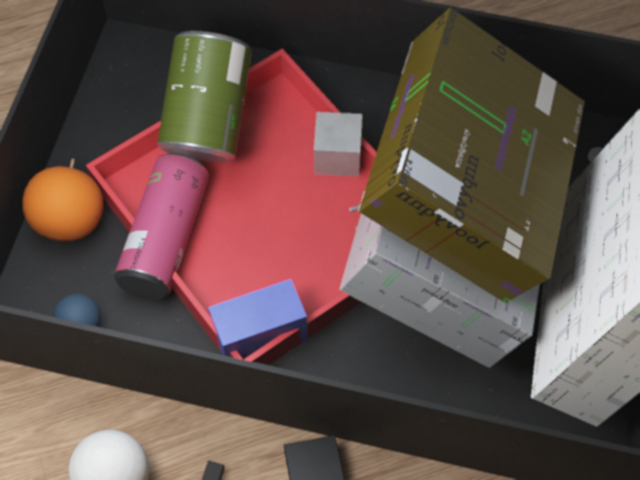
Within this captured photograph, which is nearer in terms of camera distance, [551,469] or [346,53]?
[551,469]

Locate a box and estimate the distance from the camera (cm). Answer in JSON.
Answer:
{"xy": [476, 158], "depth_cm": 98.7}

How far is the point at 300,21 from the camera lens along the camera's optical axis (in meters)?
1.23

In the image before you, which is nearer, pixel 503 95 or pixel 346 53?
pixel 503 95

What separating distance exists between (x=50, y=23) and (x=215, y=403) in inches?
15.32

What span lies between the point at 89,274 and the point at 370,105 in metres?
0.33

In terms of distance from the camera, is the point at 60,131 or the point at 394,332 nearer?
the point at 394,332

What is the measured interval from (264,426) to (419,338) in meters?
0.16

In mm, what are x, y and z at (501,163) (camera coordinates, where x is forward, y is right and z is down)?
(1000, 148, -62)

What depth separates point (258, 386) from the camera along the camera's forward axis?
3.328 ft

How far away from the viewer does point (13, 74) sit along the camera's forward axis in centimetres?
126.9

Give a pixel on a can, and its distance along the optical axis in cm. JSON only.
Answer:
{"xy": [161, 226], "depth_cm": 111.5}

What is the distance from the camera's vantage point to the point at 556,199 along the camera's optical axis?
1018 millimetres

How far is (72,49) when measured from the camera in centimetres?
121.5

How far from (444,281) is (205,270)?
25.8 cm

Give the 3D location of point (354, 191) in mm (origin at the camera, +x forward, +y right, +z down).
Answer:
(1192, 34, -47)

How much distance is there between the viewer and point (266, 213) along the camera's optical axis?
1.18 metres

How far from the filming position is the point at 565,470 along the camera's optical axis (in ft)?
3.32

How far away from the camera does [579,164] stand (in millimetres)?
1210
